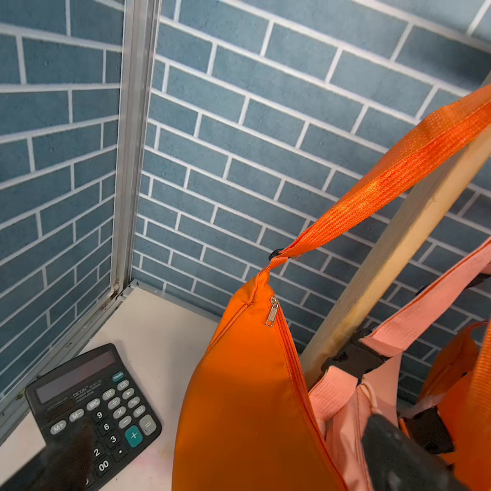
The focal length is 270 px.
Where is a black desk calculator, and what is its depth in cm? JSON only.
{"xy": [91, 387], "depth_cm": 37.8}
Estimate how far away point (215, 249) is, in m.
0.531
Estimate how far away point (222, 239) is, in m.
0.518
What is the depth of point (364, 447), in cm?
9.4
